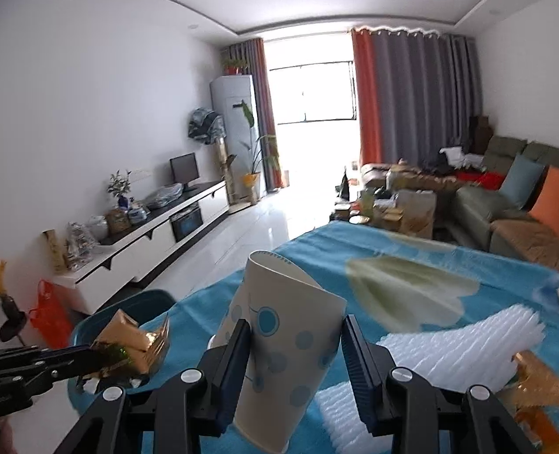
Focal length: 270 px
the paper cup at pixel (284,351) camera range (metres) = 0.10
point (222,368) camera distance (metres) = 0.08
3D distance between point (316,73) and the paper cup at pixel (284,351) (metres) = 3.68
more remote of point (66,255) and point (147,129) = point (147,129)
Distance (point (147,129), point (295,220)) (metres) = 1.56
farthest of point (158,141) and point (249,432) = point (158,141)
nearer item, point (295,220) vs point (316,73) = point (295,220)
